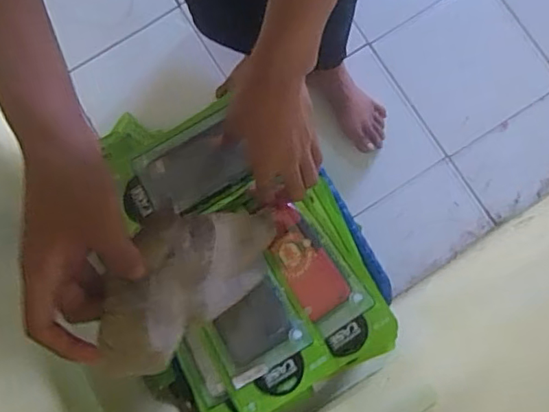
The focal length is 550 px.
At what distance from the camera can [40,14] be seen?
38.4cm

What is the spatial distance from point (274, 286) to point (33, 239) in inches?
12.17

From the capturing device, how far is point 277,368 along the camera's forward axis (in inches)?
23.67

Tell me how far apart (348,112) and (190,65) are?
37.3 centimetres

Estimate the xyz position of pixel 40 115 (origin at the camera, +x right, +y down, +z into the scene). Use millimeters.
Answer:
(-153, -59, 363)

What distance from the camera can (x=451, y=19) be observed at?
47.88 inches

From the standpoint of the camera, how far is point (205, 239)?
48.1cm

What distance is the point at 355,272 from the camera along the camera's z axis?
615 millimetres

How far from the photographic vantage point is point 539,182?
44.30 inches

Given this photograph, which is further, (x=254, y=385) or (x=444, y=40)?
(x=444, y=40)

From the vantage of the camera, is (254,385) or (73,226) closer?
(73,226)

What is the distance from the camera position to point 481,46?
1.197m

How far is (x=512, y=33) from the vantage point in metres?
1.199

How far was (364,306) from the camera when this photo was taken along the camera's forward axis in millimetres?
606

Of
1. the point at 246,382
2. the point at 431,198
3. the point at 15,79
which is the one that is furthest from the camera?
the point at 431,198

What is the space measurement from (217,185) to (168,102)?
0.659 meters

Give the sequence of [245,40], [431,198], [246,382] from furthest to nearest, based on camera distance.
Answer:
[431,198] > [245,40] > [246,382]

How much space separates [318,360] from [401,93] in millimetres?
737

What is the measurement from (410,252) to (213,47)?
0.614 meters

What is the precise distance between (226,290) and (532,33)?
1.016 metres

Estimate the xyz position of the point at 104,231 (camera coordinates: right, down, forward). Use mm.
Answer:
(-112, 16, 369)

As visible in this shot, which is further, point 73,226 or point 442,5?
point 442,5

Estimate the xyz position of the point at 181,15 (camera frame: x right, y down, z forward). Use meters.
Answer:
(-0.208, -0.428, 1.226)
